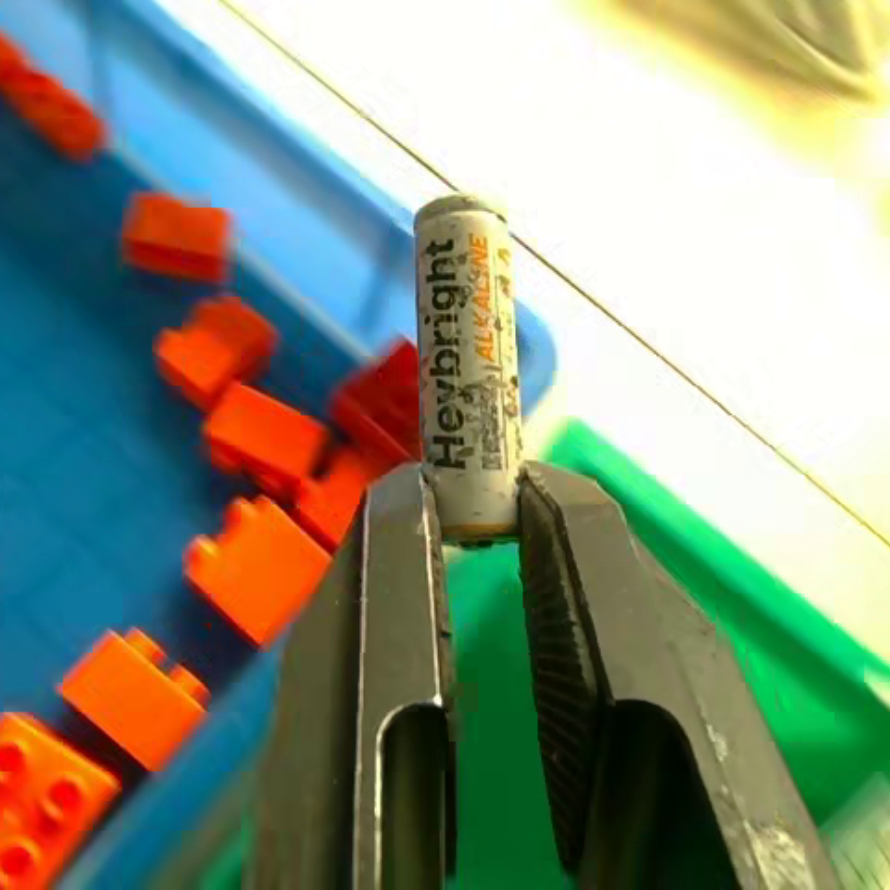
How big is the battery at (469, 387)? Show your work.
Actual size ≈ 4.8 cm
Endpoints: (461, 195), (476, 541)
Size in pixels = √((476 - 461)² + (541 - 195)²) = 346 px
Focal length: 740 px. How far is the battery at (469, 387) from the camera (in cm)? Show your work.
Distance from the camera = focal length · actual size / size in pixels = 740 · 4.8 / 346 = 10.3 cm
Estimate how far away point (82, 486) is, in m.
0.207
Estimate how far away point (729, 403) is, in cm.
28.0
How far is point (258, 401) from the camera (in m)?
0.215
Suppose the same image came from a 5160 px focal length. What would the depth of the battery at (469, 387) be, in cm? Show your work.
Distance from the camera = focal length · actual size / size in pixels = 5160 · 4.8 / 346 = 71.6 cm
